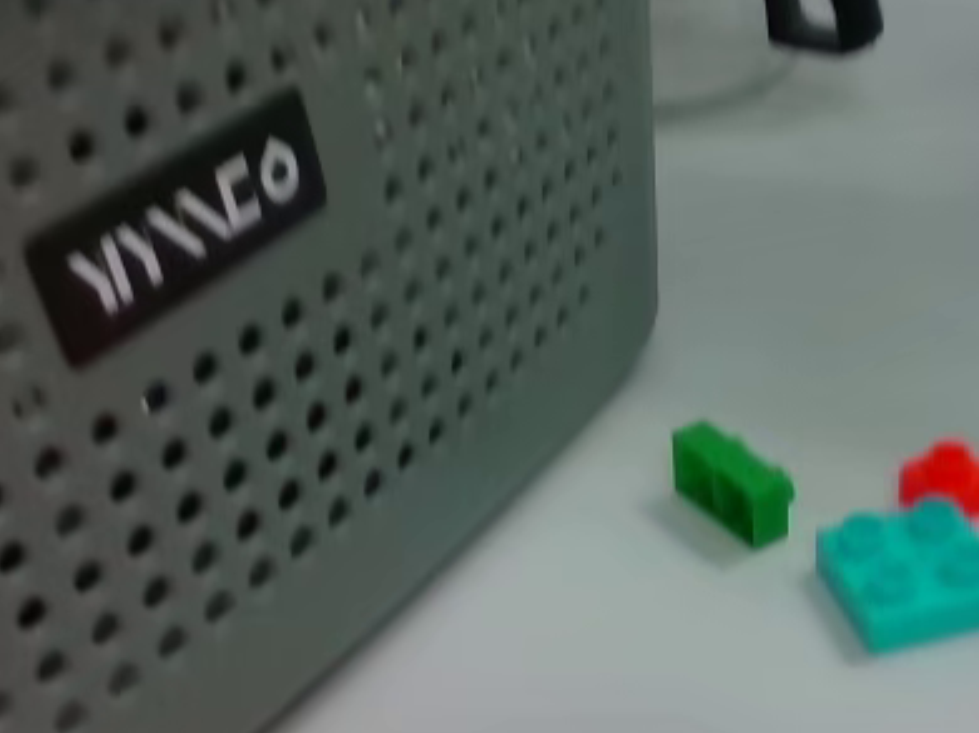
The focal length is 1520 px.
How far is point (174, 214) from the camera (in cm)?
23.5
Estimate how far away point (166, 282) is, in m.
0.24
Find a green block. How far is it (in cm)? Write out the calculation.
Position in the image: (719, 475)
Endpoints: (673, 440), (786, 523)
Size in pixels = √((786 − 673)² + (523 − 440)²) = 140 px
Real size ≈ 3.3 cm
Distance = focal length × real size ÷ size in pixels = 1520 × 3.3 ÷ 140 = 35.8 cm
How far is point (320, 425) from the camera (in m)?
0.28
